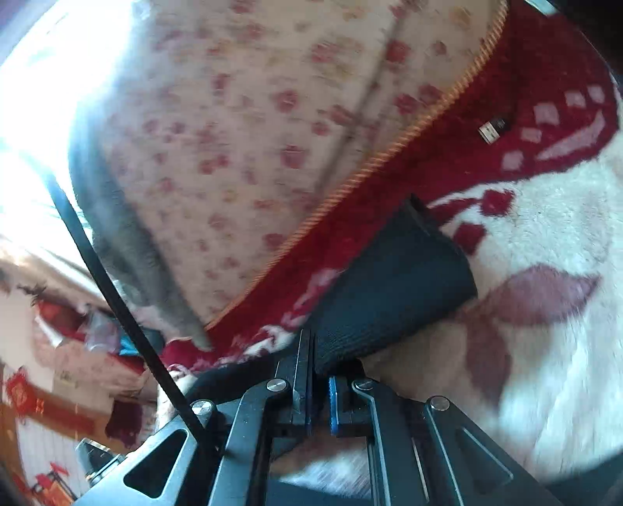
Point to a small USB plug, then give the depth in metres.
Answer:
(493, 130), 0.110 metres

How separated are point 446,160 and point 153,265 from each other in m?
0.54

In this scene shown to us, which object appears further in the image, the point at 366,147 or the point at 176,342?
the point at 176,342

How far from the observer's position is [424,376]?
0.351 ft

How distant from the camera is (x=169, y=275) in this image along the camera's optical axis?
48.0 cm

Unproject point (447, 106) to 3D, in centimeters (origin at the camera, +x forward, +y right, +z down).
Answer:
(14.3, 11.6, -14.5)

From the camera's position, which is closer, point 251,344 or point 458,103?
point 458,103

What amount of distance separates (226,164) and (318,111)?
0.13 m

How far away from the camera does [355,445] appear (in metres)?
0.11

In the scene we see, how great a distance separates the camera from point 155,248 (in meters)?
0.44

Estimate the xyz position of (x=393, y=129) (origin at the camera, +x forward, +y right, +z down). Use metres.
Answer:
(0.177, 0.073, -0.131)

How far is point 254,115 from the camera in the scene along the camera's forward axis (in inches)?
8.30

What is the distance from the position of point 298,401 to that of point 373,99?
8.75 inches

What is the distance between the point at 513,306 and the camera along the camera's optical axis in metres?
0.08

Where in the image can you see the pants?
(389, 296)

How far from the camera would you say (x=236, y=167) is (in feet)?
0.83

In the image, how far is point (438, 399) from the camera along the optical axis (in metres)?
0.07

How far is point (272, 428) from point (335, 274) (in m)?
0.16

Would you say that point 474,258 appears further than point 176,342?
No
